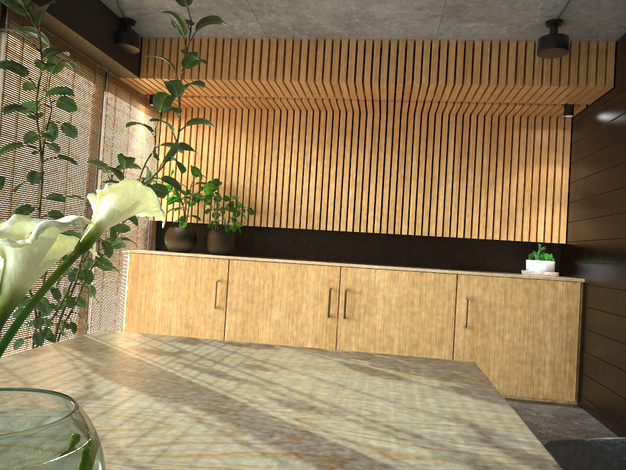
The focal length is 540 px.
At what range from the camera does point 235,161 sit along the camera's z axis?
6.64 m

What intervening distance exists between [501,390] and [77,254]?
555cm

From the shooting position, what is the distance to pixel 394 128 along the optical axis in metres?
6.60

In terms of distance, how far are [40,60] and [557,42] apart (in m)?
3.98

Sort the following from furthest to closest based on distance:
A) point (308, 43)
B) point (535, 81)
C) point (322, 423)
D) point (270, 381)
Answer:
point (308, 43) > point (535, 81) > point (270, 381) > point (322, 423)

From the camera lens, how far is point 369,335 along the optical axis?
18.9ft

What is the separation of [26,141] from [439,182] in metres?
4.27

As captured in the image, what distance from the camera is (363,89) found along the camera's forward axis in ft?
18.6

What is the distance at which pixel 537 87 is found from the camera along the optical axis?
5149 millimetres

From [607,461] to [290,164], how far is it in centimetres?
531

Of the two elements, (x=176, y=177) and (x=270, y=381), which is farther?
(x=176, y=177)

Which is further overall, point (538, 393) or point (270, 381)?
point (538, 393)

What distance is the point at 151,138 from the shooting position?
21.6ft

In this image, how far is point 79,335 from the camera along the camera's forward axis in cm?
524

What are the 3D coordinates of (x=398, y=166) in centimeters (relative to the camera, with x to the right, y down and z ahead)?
(103, -83, 657)

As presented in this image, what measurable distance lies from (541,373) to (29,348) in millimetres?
4809

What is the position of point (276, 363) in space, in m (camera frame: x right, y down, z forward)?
(-0.15, 0.52, 2.19)

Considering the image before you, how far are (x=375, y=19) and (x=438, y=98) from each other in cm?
120

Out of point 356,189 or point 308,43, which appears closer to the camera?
point 308,43

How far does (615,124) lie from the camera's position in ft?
16.2

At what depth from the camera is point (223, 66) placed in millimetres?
5516

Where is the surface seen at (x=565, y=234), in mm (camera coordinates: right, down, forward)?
(2843, -10, 6097)

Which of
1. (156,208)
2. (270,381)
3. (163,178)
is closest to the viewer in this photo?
(156,208)
